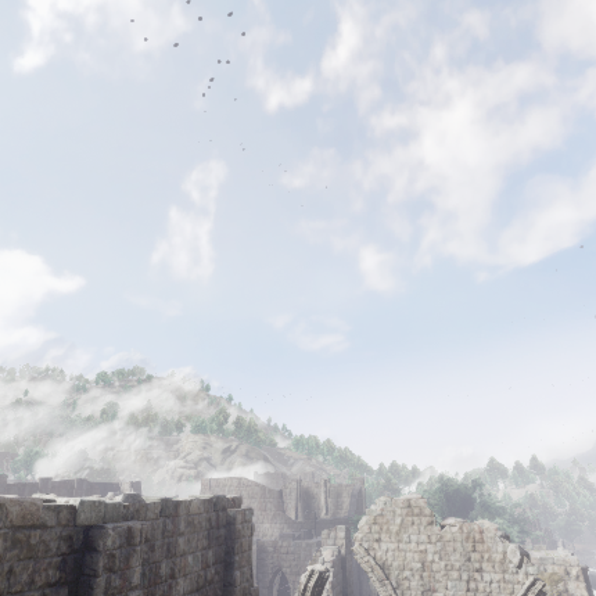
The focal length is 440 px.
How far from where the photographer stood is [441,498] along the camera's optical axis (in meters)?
53.1

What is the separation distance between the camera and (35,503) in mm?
6572

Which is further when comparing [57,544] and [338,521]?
[338,521]

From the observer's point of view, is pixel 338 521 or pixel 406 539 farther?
pixel 338 521

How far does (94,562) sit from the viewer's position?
7312 millimetres

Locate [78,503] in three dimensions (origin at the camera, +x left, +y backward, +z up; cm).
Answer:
(384, -737, -363)

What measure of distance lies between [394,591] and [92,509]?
1089 cm

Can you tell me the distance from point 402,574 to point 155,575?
8824mm

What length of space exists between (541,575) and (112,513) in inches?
870

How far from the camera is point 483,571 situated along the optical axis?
14.1 meters

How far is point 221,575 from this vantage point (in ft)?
38.4

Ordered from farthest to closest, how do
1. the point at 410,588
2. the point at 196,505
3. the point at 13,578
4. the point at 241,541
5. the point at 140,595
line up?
the point at 410,588
the point at 241,541
the point at 196,505
the point at 140,595
the point at 13,578

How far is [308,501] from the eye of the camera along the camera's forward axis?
6481 centimetres

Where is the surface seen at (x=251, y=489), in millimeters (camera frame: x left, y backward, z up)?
(6545, -58192, -25740)

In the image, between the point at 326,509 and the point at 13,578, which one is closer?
the point at 13,578

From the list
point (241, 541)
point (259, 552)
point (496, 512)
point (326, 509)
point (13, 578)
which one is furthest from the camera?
point (326, 509)

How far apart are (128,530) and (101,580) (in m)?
0.91

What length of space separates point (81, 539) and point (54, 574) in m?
0.64

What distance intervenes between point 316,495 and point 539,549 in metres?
40.7

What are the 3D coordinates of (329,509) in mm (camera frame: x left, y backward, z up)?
(-3836, -63431, -30282)

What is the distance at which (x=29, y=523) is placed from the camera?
21.1ft

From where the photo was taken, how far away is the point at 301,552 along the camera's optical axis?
1397 inches

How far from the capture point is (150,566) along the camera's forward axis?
29.6 feet
